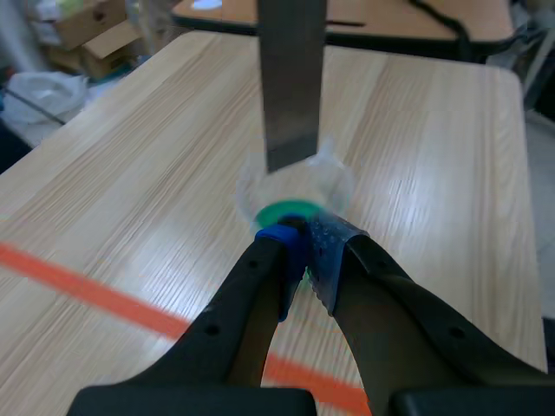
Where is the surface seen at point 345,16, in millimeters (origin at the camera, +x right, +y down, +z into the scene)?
(128, -386, 659)

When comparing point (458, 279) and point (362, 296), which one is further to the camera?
point (458, 279)

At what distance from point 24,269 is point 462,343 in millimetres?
391

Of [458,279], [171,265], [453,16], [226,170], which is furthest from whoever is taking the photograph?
[453,16]

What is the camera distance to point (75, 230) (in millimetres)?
359

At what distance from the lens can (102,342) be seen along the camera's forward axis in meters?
0.280

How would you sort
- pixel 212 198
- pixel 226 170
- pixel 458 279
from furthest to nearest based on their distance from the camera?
1. pixel 226 170
2. pixel 212 198
3. pixel 458 279

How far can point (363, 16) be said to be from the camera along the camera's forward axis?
654 millimetres

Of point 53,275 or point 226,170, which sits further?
point 226,170

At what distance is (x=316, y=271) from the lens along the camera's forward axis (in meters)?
0.124

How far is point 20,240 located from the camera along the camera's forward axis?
0.355 meters

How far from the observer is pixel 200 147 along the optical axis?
43.6cm

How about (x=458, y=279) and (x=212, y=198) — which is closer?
(x=458, y=279)

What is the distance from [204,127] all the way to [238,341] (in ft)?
1.417

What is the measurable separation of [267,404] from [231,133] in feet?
1.417

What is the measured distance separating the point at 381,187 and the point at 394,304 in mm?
313

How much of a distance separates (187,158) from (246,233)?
0.146 meters

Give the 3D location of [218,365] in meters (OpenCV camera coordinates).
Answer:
(-0.011, 0.027, 0.061)

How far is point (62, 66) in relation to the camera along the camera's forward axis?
2019mm

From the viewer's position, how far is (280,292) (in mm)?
109

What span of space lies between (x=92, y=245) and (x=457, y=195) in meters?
0.384

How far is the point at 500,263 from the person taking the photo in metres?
0.307

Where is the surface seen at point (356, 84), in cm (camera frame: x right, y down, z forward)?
(11.5, -19.6, 51.0)
